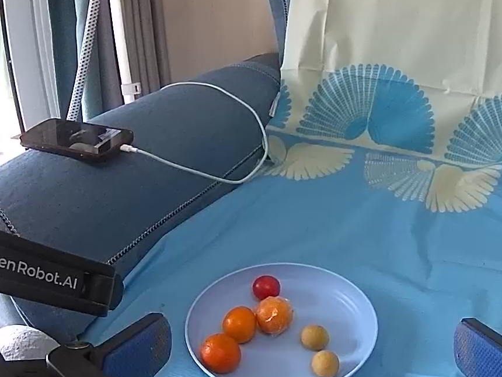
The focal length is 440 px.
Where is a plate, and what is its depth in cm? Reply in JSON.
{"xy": [274, 369], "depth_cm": 40.7}
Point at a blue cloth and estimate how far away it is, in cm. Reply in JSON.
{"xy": [429, 269], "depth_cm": 55.3}
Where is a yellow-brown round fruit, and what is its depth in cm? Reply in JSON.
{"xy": [325, 364], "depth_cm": 39.1}
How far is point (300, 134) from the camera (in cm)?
84.4
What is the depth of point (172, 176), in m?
0.589
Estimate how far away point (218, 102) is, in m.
0.715
